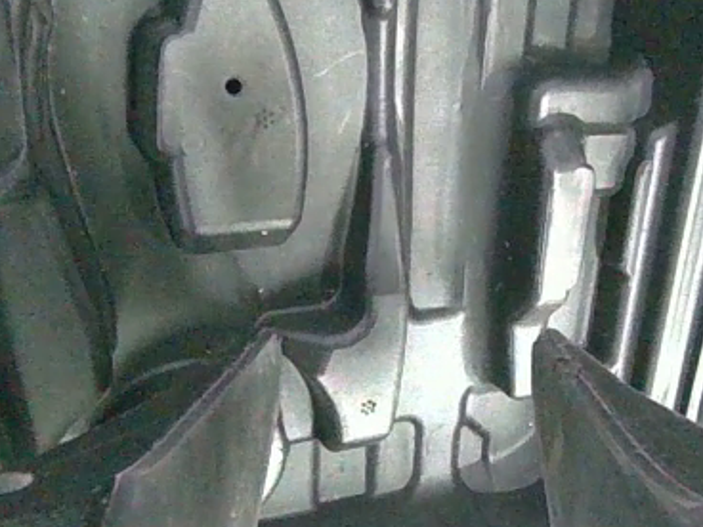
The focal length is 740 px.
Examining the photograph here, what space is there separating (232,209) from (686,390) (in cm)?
11.2

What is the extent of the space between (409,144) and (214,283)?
4.5 cm

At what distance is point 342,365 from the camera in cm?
14.8

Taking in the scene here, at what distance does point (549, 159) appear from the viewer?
5.66 inches

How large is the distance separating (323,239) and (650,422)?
2.81 inches

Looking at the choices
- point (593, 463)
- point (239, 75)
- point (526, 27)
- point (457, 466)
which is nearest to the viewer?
point (593, 463)

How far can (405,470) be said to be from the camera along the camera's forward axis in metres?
0.172

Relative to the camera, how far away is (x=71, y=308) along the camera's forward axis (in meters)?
0.119

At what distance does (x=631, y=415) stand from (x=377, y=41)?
7.8 centimetres

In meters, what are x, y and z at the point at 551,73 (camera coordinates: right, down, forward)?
(0.040, -0.038, 0.146)

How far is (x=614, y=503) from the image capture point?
0.287 feet

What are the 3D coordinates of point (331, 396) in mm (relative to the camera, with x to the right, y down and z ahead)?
(-4, 26, 150)

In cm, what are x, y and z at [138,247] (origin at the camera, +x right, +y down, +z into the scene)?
(-3.6, -0.3, 13.0)

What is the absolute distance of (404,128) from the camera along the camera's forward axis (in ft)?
0.460

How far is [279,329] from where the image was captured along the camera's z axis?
14.3 centimetres

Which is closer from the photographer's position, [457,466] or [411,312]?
[411,312]

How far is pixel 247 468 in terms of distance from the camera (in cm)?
12.3

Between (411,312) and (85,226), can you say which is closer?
(85,226)

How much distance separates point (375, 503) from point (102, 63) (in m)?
0.113

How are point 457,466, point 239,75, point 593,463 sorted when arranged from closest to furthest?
point 593,463, point 239,75, point 457,466

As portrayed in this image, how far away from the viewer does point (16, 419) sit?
12.0 centimetres

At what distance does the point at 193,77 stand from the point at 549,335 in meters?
0.079

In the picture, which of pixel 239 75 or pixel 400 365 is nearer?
pixel 239 75
